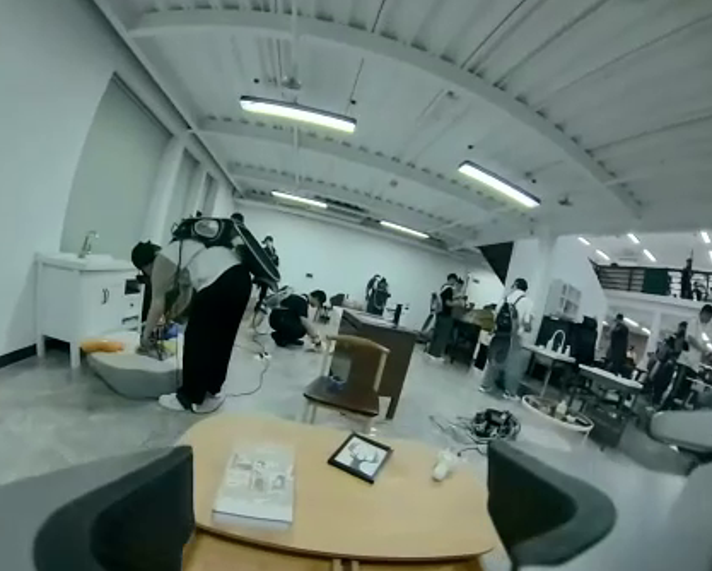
**Question:** Is the spot at pixel 373,252 farther from the camera than the spot at pixel 212,281? Format: JSON
**Answer:** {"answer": true}

**Question:** What's nearer the camera in this picture, the spot at pixel 202,223 or the spot at pixel 125,288? Format: JSON
**Answer:** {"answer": "spot at pixel 202,223"}

**Question:** What's the camera depth reading for the spot at pixel 294,277, in m? Format: JSON
**Answer:** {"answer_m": 4.54}

**Question:** The spot at pixel 233,117 vs the spot at pixel 256,388, which is nearer the lens? Format: JSON
**Answer:** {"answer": "spot at pixel 256,388"}

**Question:** distance from the spot at pixel 125,288 to the spot at pixel 212,281, in m? Format: JSON
**Answer:** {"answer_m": 1.39}

